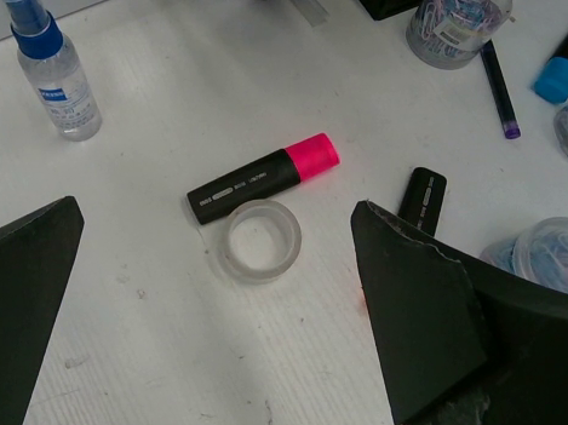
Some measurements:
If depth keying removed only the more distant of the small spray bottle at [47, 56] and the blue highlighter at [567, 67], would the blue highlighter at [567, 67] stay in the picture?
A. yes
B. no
B.
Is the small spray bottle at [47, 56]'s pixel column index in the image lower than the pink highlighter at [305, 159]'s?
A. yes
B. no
A.
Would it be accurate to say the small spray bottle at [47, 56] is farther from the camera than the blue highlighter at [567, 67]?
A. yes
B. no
B.
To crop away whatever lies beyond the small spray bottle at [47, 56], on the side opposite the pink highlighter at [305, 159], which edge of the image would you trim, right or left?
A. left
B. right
A.
